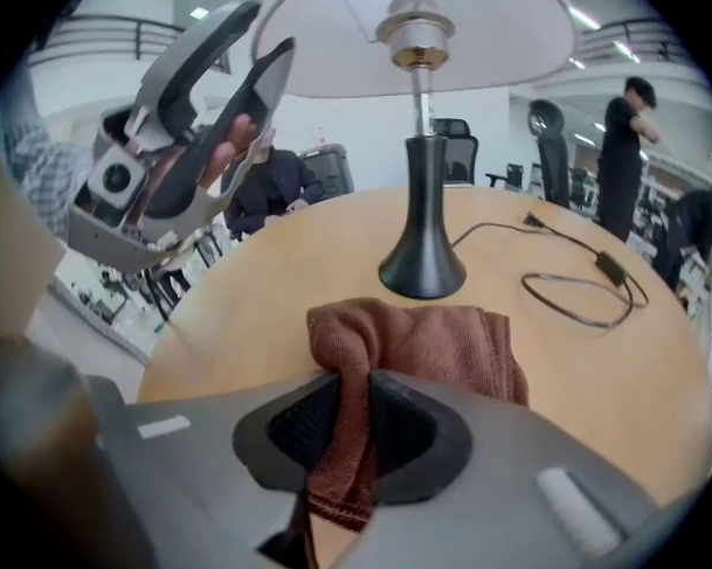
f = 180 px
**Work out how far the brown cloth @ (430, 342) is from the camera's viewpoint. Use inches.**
4.0

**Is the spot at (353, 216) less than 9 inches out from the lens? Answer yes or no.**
No.

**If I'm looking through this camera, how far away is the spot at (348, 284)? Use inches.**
7.7

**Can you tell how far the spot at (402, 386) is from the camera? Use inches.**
3.2

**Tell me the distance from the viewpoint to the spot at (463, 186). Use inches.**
20.6

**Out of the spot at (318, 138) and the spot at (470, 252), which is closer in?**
spot at (470, 252)

